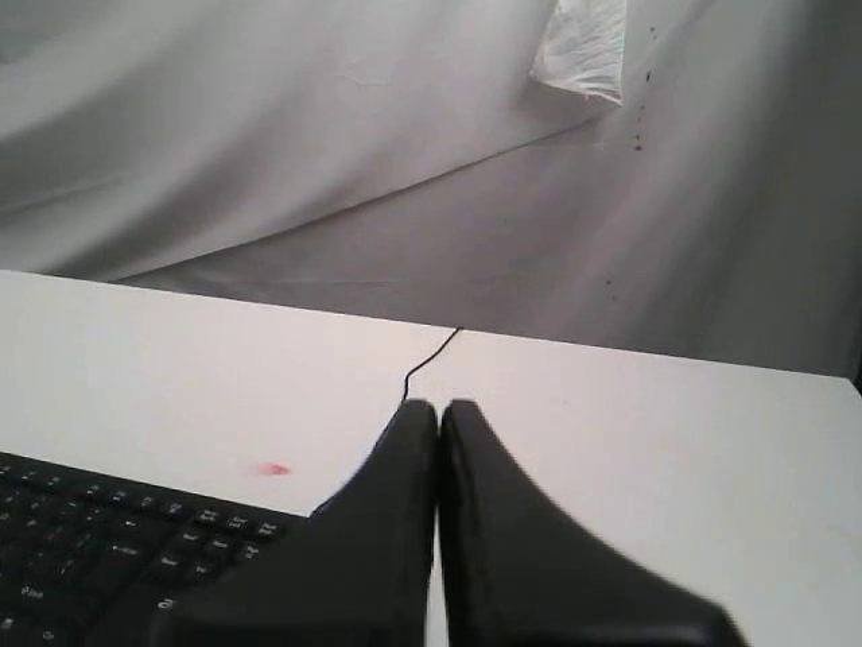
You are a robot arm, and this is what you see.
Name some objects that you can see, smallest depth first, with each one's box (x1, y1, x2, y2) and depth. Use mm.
- black keyboard: [0, 453, 303, 647]; 361 mm
- gray fabric curtain: [0, 0, 862, 376]; 1177 mm

